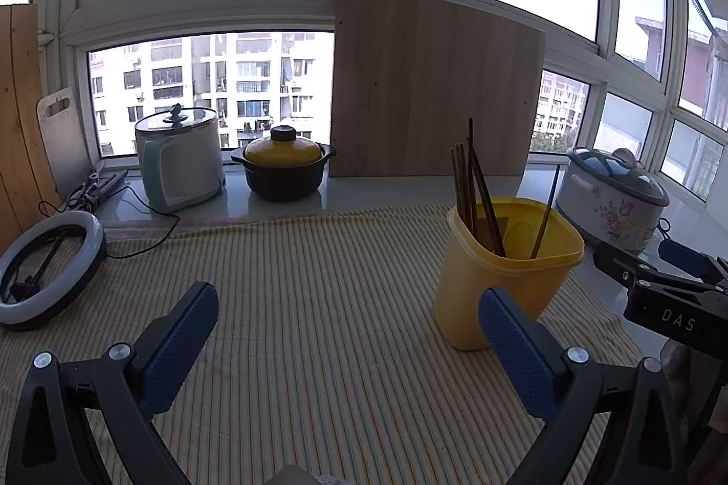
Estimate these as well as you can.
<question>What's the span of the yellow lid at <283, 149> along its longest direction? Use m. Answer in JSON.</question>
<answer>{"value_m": 0.137}</answer>
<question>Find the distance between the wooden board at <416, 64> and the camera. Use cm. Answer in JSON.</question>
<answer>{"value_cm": 61.4}</answer>
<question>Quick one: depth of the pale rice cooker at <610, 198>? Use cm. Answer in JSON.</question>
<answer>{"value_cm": 42.9}</answer>
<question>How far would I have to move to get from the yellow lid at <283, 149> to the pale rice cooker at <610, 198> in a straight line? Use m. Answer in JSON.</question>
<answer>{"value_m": 0.617}</answer>
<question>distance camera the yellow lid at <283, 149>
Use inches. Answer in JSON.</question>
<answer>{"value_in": 21.8}</answer>
